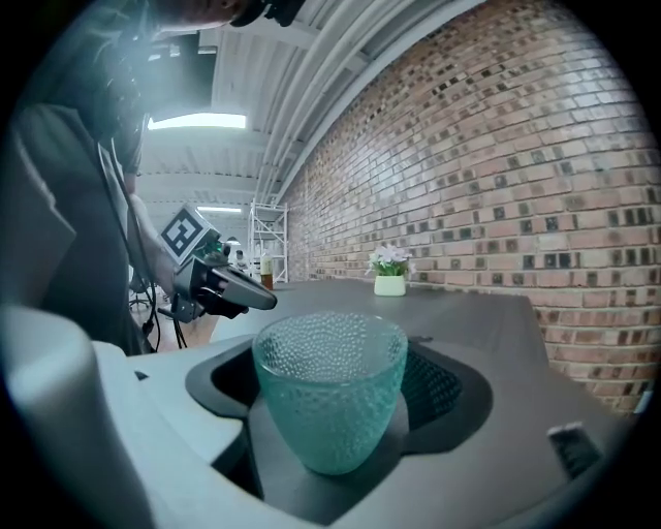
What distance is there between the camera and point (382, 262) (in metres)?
0.548

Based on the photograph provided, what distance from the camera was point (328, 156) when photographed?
138.1 centimetres

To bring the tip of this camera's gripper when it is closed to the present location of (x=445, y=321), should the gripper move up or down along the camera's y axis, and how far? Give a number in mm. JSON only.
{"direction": "down", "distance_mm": 77}

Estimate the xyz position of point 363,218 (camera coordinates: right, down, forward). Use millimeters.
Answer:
(212, -281, 1015)

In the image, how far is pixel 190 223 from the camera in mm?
163

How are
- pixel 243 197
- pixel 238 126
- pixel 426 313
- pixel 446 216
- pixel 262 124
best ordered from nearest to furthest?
pixel 426 313
pixel 446 216
pixel 238 126
pixel 262 124
pixel 243 197

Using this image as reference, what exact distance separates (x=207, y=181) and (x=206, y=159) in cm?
62.3

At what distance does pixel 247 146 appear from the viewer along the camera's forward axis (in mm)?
1810

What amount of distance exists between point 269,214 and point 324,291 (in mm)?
2589

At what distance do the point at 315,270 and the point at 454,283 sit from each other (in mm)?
1313

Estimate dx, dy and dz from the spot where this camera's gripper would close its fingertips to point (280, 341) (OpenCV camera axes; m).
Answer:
(-0.030, 0.005, -0.004)

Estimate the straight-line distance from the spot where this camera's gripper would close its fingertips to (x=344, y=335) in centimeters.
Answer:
1.8

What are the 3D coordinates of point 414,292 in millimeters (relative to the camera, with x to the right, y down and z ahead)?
(336, 131, 578)

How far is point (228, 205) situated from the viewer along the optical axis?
4073 mm

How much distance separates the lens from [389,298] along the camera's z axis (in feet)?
1.738

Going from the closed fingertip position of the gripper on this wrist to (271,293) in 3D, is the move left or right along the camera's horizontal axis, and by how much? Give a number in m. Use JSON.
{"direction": "left", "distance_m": 0.084}

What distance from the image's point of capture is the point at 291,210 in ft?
7.988

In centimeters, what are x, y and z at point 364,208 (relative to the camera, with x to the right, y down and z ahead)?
(21.9, -35.0, 100.2)

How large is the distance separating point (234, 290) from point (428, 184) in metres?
0.822

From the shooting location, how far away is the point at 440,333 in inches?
9.12

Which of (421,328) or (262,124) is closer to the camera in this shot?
(421,328)

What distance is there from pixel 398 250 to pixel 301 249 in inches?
63.68

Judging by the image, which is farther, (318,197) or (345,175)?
(318,197)

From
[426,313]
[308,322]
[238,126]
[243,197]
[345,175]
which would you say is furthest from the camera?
[243,197]

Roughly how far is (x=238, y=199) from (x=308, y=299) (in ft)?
15.702

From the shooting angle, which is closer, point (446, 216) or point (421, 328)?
point (421, 328)

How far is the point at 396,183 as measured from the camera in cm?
77.1
